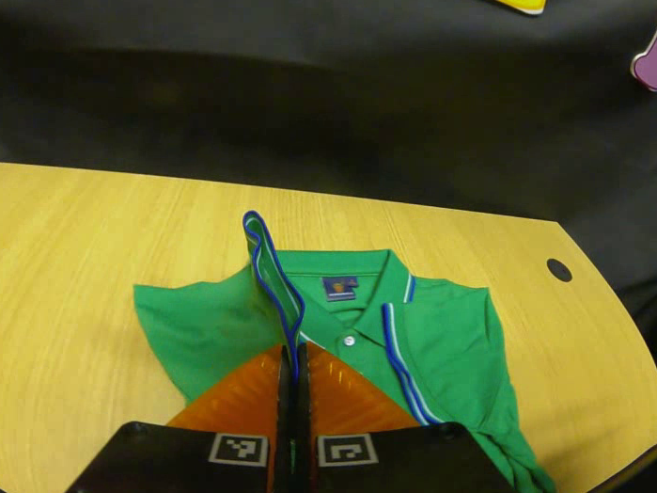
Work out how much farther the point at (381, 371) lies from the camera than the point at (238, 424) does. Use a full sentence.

The depth offset of the point at (381, 371) relative to the point at (238, 424) is 101mm.

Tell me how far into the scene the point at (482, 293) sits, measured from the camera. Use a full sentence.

The point at (482, 293) has a depth from the camera of 268mm.

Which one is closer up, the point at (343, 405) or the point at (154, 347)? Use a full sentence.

Between the point at (343, 405) and the point at (154, 347), the lens is nearest to the point at (343, 405).

